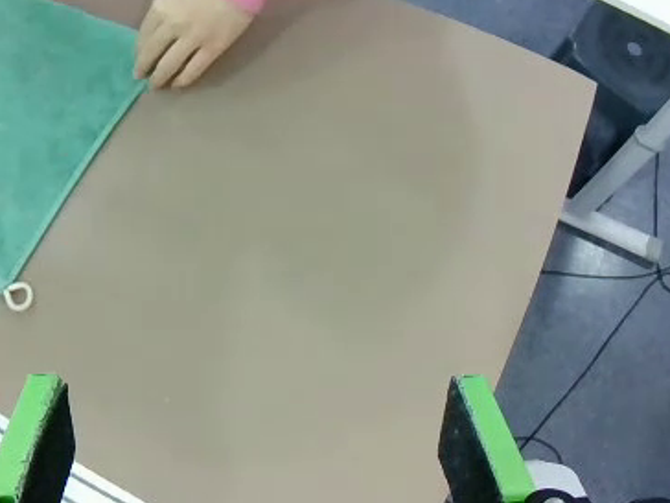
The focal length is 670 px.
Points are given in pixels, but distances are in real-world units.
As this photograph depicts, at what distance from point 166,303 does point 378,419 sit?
22.8 cm

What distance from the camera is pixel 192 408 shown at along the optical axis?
0.601m

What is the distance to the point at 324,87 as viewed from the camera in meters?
0.693

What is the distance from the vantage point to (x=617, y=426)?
146.0cm

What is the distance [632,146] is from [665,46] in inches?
10.30

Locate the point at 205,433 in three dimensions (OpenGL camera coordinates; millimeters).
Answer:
(-117, -170, -595)

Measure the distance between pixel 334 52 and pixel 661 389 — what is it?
124.8 cm

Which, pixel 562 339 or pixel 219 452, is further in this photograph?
pixel 562 339

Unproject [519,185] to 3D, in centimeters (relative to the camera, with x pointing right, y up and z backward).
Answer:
(19.2, 6.6, -67.1)

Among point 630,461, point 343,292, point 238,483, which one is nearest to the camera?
point 238,483

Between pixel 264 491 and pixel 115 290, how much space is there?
24.0 cm

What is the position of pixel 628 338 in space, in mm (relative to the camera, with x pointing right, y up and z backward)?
(716, -218, -1514)

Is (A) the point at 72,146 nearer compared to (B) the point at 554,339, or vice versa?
(A) the point at 72,146

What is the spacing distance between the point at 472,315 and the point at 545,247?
10.5 centimetres

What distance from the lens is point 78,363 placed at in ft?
1.991

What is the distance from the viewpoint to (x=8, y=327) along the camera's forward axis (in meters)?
0.613

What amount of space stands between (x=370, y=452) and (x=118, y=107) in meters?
0.437

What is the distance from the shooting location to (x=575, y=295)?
153.9 cm

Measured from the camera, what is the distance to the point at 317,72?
0.698 metres

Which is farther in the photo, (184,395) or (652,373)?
(652,373)

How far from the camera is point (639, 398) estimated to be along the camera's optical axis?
1476 mm

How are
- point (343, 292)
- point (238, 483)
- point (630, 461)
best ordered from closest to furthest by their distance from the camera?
1. point (238, 483)
2. point (343, 292)
3. point (630, 461)

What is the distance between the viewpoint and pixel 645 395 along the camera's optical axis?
147.9 centimetres
